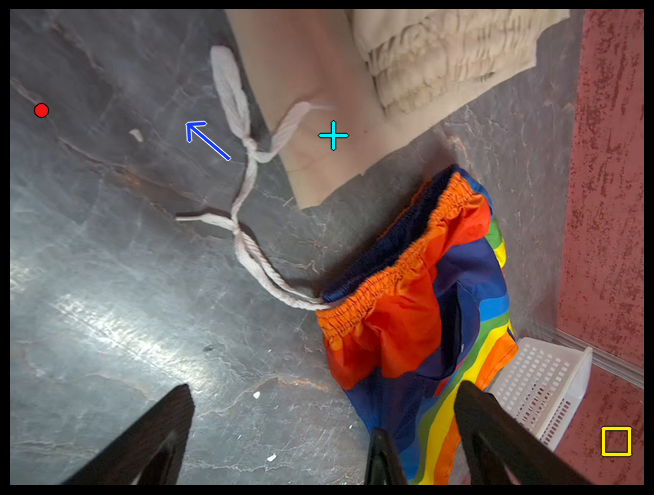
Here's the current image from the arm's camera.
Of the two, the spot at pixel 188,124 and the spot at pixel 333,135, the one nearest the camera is the spot at pixel 188,124.
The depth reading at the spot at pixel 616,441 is 665 mm.
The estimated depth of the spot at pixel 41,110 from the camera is 107 mm.
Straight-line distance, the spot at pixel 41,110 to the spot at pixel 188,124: 54 mm.
